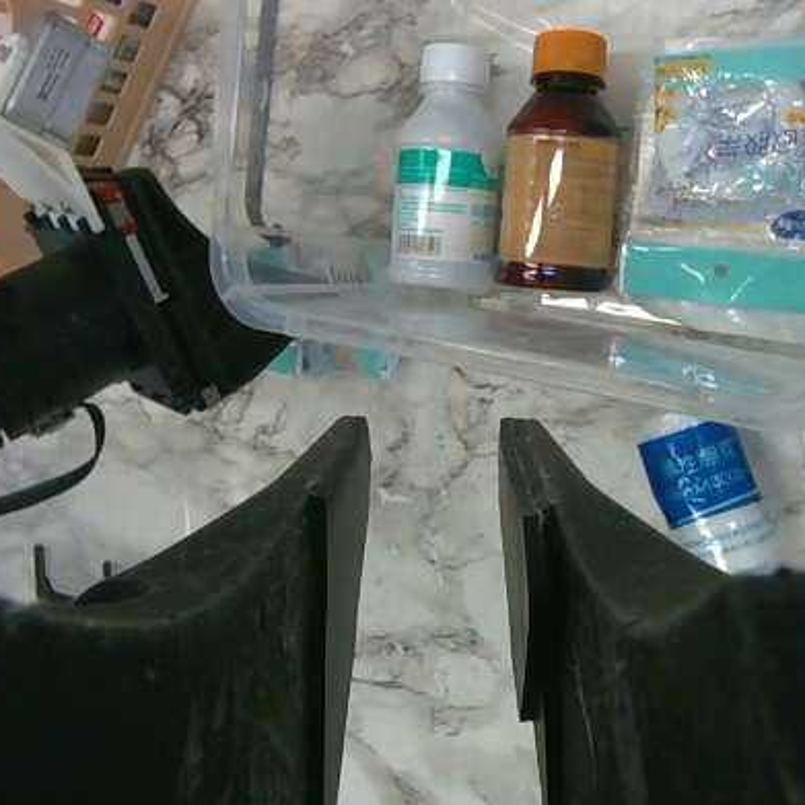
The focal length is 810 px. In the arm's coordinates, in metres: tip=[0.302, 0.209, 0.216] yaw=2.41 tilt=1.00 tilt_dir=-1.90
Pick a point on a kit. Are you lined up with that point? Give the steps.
Kit: pixel (427, 340)
Spot straight below the gripper: (603, 399)
Error right in the image ≈ -0.057 m
Error up in the image ≈ 0.016 m
Image right, in the arm's axes = (cos(yaw), sin(yaw)) = (cos(2.41), sin(2.41)) = (-0.744, 0.668)
Image up, in the arm's axes = (-sin(yaw), cos(yaw)) = (-0.668, -0.744)
Move = error right × image right + error up × image up = -0.057 × (-0.744, 0.668) + 0.016 × (-0.668, -0.744) = (0.032, -0.050) m
Goal = tip + move = (0.302, 0.209) + (0.032, -0.050) = (0.334, 0.159) m
Length of the move = √(0.032² + (-0.050)²) = 0.059 m
Lined up (within 0.02 m)? 0.059 ≥ 0.02, so no
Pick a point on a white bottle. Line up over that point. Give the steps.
White bottle: pixel (447, 198)
Spot straight below the gripper: (603, 399)
Error right in the image ≈ -0.092 m
Error up in the image ≈ 0.072 m
Image right, in the arm's axes = (cos(yaw), sin(yaw)) = (cos(2.41), sin(2.41)) = (-0.744, 0.668)
Image up, in the arm's axes = (-sin(yaw), cos(yaw)) = (-0.668, -0.744)
Move = error right × image right + error up × image up = -0.092 × (-0.744, 0.668) + 0.072 × (-0.668, -0.744) = (0.020, -0.115) m
Goal = tip + move = (0.302, 0.209) + (0.020, -0.115) = (0.322, 0.094) m
Length of the move = √(0.020² + (-0.115)²) = 0.117 m
Lined up before the move (within 0.02 m)? 0.117 ≥ 0.02, so no
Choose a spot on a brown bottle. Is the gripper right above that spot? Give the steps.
Brown bottle: pixel (558, 176)
Spot straight below the gripper: (603, 399)
Error right in the image ≈ -0.043 m
Error up in the image ≈ 0.077 m
Image right, in the arm's axes = (cos(yaw), sin(yaw)) = (cos(2.41), sin(2.41)) = (-0.744, 0.668)
Image up, in the arm's axes = (-sin(yaw), cos(yaw)) = (-0.668, -0.744)
Move = error right × image right + error up × image up = -0.043 × (-0.744, 0.668) + 0.077 × (-0.668, -0.744) = (-0.019, -0.086) m
Goal = tip + move = (0.302, 0.209) + (-0.019, -0.086) = (0.283, 0.123) m
Length of the move = √((-0.019)² + (-0.086)²) = 0.088 m
Lined up (within 0.02 m)? 0.088 ≥ 0.02, so no
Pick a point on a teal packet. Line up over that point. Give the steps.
Teal packet: pixel (746, 165)
Spot straight below the gripper: (603, 399)
Error right in the image ≈ 0.022 m
Error up in the image ≈ 0.075 m
Image right, in the arm's axes = (cos(yaw), sin(yaw)) = (cos(2.41), sin(2.41)) = (-0.744, 0.668)
Image up, in the arm's axes = (-sin(yaw), cos(yaw)) = (-0.668, -0.744)
Move = error right × image right + error up × image up = 0.022 × (-0.744, 0.668) + 0.075 × (-0.668, -0.744) = (-0.066, -0.041) m
Goal = tip + move = (0.302, 0.209) + (-0.066, -0.041) = (0.236, 0.168) m
Length of the move = √((-0.066)² + (-0.041)²) = 0.078 m
Lined up before the move (within 0.02 m)? 0.078 ≥ 0.02, so no
